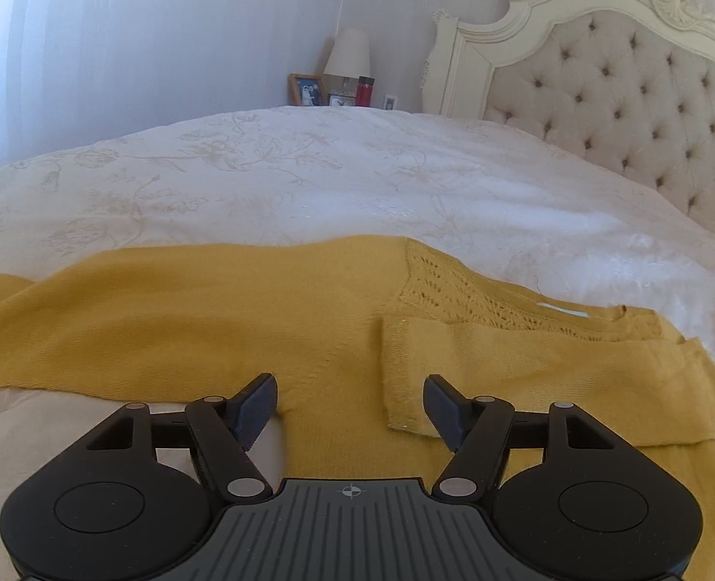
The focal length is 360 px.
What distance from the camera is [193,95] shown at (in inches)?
41.11

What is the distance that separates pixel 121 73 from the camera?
779mm

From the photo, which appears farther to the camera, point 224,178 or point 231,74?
point 231,74

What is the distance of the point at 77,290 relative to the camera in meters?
0.167

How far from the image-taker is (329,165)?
1.375ft

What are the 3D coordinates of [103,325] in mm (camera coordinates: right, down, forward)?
(-136, 18, 157)

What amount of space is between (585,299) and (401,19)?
4.954 ft

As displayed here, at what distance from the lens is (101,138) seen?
0.838 m

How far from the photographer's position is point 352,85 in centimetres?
129.5

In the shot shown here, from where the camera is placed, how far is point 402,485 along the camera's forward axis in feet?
0.200

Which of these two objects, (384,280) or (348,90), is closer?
(384,280)

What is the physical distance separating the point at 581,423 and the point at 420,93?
61.31 inches

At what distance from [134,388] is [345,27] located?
1778 mm

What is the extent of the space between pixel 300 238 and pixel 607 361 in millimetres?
257

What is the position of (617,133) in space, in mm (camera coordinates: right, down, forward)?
(901, -550, 912)

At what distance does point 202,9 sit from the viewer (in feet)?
2.825

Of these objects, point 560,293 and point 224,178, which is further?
point 224,178
